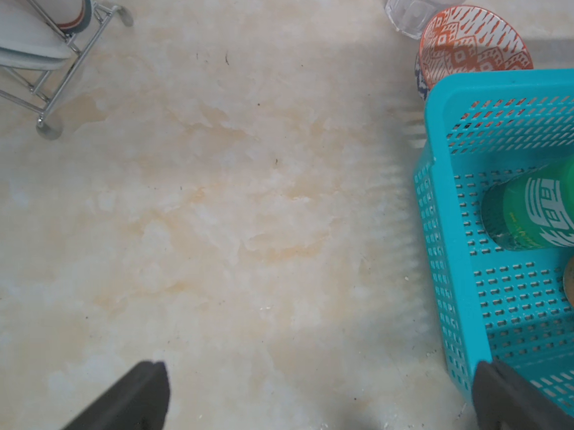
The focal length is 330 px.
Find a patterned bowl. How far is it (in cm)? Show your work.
Position in the image: (469, 41)
Endpoints: (417, 57), (515, 31)
Span in pixels = sqrt((515 - 417)**2 + (57 - 31)**2) = 101 px
Physical span ~ 9.6 cm
Distance from the camera = focal length * physical span / span in pixels = 330 * 9.6 / 101 = 31.4 cm
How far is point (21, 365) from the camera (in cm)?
24.3
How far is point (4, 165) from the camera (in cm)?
26.9
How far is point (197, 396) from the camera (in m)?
0.26
